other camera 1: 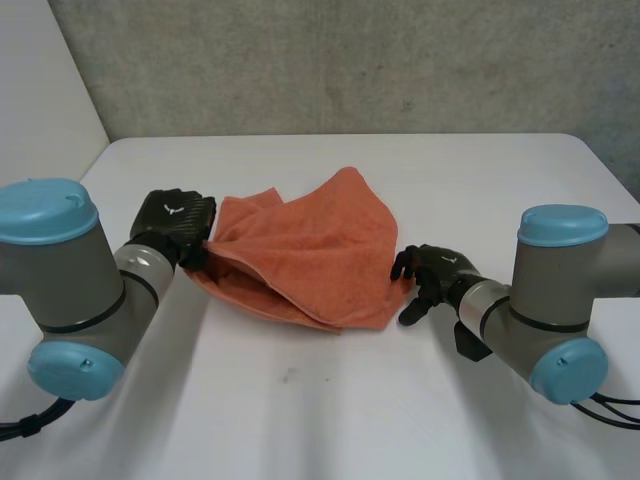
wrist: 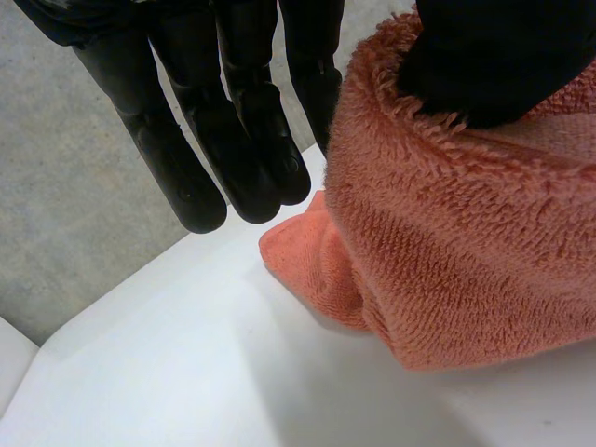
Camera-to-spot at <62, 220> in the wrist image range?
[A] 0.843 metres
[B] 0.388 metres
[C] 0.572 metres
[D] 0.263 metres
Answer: [C] 0.572 metres
